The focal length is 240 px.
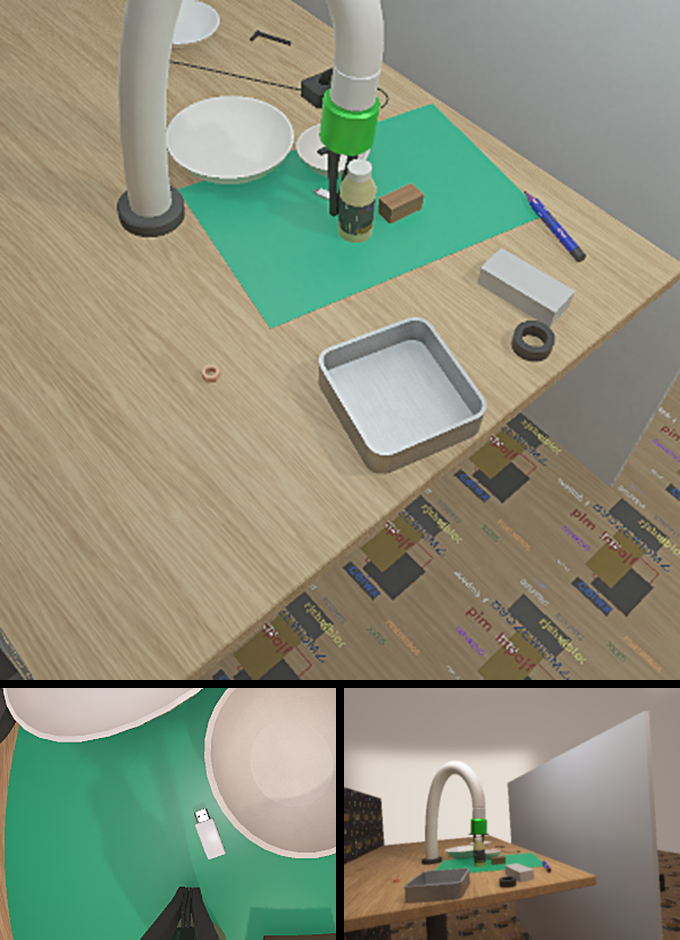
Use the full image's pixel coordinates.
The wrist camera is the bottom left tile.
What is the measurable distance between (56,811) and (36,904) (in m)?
0.088

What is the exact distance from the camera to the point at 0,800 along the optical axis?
0.620ft

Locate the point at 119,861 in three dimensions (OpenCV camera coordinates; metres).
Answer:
(-0.033, 0.032, 0.161)

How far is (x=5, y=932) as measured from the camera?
203 mm

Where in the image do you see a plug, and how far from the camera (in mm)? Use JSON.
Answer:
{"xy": [209, 835], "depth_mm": 141}

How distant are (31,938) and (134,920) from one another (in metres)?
0.124

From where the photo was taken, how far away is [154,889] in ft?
0.514

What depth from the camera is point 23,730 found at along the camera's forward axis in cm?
17.8

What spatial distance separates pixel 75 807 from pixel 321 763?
6.64 inches

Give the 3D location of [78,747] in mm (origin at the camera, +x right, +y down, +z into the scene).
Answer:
(-66, -47, 164)

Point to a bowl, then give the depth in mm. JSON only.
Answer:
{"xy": [298, 760], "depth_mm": 127}

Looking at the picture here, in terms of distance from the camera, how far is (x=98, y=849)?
16.4 centimetres

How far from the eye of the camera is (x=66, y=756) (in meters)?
0.167

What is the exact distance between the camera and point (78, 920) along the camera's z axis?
173mm

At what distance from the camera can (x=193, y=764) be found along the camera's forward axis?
14.6cm
